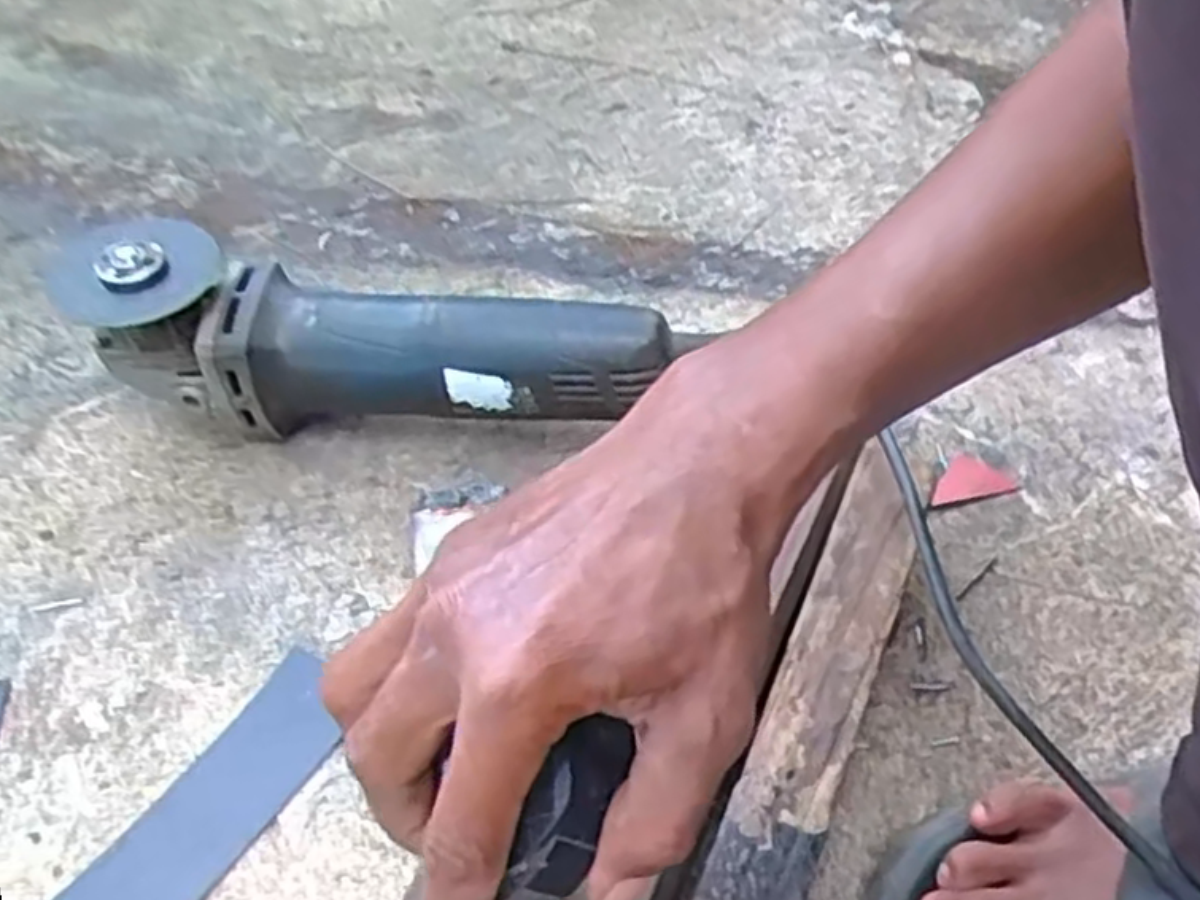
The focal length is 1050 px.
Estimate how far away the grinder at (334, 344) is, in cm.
49.1
